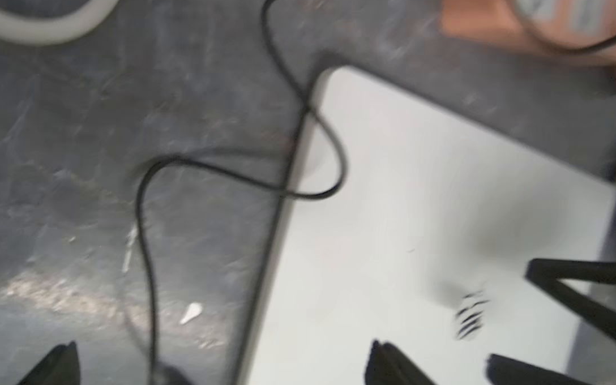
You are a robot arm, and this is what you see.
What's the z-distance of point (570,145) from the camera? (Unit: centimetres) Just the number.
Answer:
33.5
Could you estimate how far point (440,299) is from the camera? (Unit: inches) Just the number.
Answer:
10.2
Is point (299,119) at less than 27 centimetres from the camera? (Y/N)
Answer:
Y.
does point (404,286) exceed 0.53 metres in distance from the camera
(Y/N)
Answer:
N.
